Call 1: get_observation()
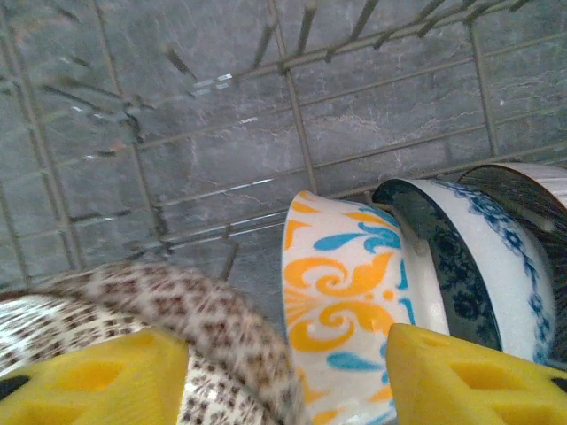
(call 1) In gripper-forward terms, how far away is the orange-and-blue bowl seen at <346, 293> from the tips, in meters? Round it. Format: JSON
{"result_m": 0.03}
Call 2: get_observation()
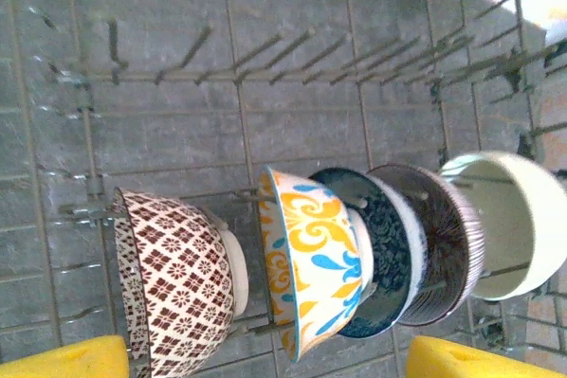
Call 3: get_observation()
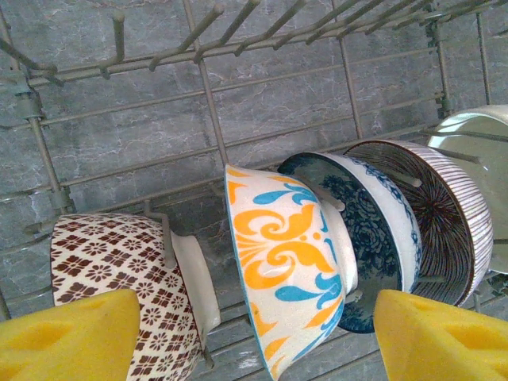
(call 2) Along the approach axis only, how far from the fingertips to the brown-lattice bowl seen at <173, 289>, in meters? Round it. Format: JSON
{"result_m": 0.06}
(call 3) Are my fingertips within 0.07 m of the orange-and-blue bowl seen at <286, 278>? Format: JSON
{"result": true}
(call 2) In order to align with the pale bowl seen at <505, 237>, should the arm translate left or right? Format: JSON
{"result": "right"}
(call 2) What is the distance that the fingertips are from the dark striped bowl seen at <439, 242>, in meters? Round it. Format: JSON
{"result_m": 0.16}
